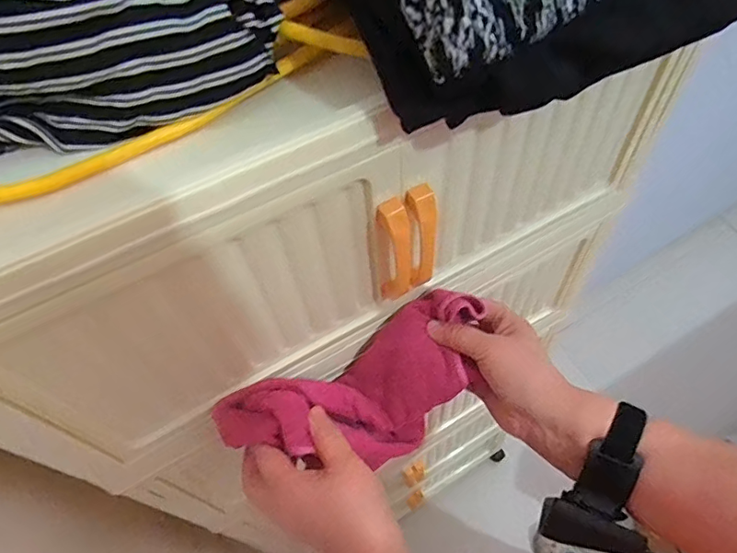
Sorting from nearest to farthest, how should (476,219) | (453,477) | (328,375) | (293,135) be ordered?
1. (293,135)
2. (476,219)
3. (328,375)
4. (453,477)

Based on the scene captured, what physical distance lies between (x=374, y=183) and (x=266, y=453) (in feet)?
0.71

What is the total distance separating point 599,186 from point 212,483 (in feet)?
1.58

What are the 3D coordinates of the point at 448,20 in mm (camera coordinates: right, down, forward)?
(33, -102, 217)

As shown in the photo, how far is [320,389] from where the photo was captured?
0.43 m

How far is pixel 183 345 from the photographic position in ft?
1.16

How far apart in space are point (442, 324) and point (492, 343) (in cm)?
5.3

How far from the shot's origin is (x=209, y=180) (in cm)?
26.4

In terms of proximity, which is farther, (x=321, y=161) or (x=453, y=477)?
(x=453, y=477)

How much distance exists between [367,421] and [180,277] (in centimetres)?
21.5

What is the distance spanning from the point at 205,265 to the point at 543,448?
0.893 feet

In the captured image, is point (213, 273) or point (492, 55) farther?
point (213, 273)

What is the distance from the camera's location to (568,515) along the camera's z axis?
361mm

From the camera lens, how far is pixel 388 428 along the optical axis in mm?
452

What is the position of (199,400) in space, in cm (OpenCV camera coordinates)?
(-13.0, 9.6, 41.1)

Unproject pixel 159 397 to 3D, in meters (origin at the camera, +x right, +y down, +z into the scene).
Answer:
(-0.147, 0.086, 0.380)

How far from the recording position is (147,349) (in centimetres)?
33.6

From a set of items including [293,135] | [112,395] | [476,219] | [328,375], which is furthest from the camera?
[328,375]

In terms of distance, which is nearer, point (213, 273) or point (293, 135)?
point (293, 135)

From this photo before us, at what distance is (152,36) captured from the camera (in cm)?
27.2

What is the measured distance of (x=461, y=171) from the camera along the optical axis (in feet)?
1.20

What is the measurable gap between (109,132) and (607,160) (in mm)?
401

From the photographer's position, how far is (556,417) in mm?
368
